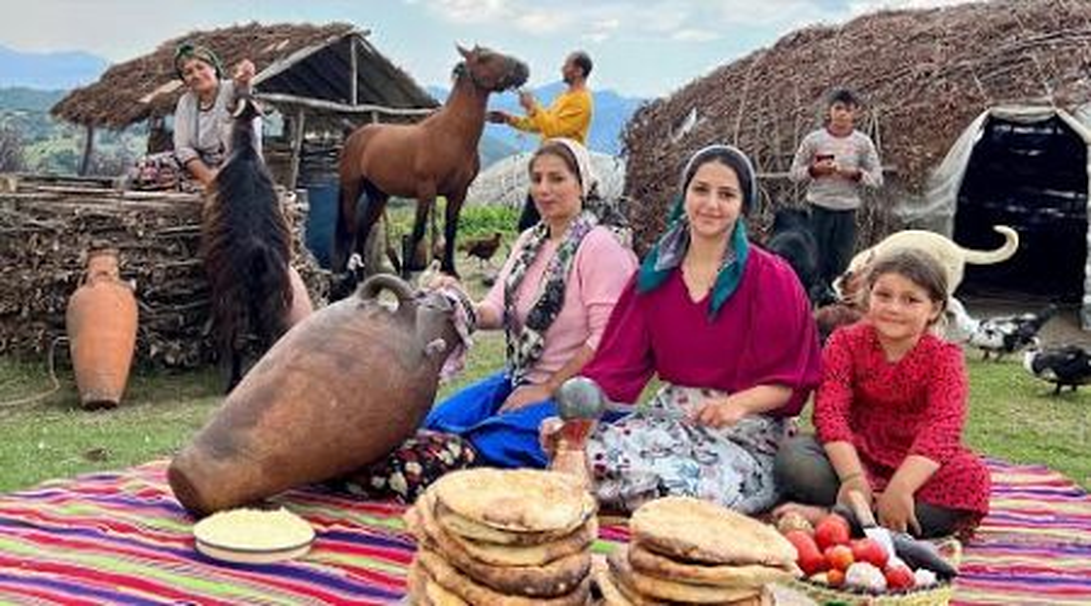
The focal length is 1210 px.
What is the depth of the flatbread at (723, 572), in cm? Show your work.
Opposite edges: (627, 553), (797, 576)
Physical span: about 33.4 cm
Span in pixels = sqrt((797 - 627)^2 + (576 - 553)^2) = 172 px
Depth = focal length * physical span / span in pixels = 1210 * 33.4 / 172 = 235.0 cm
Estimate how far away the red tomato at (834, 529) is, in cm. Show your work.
Opposite edges: (814, 533), (850, 533)
Physical span: about 9.4 cm
Span in pixels = 850 - 814 = 36 px
Depth = focal length * physical span / span in pixels = 1210 * 9.4 / 36 = 315.9 cm
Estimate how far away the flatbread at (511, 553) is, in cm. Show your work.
Opposite edges: (406, 522), (590, 547)
Physical span: about 37.1 cm
Span in pixels = sqrt((590 - 406)^2 + (547 - 522)^2) = 186 px
Depth = focal length * physical span / span in pixels = 1210 * 37.1 / 186 = 241.3 cm
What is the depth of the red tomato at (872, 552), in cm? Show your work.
Opposite edges: (851, 547), (889, 557)
Physical span: about 9.5 cm
Span in pixels = sqrt((889 - 851)^2 + (557 - 547)^2) = 39 px
Depth = focal length * physical span / span in pixels = 1210 * 9.5 / 39 = 294.7 cm
